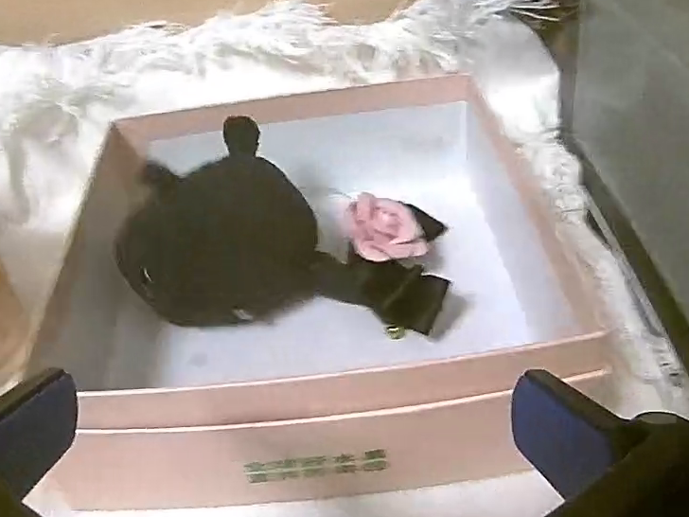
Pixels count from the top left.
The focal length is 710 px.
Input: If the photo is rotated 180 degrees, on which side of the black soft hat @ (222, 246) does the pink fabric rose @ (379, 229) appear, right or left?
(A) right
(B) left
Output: B
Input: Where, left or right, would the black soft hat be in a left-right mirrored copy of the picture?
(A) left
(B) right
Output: B
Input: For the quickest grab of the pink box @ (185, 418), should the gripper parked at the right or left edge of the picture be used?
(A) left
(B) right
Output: A
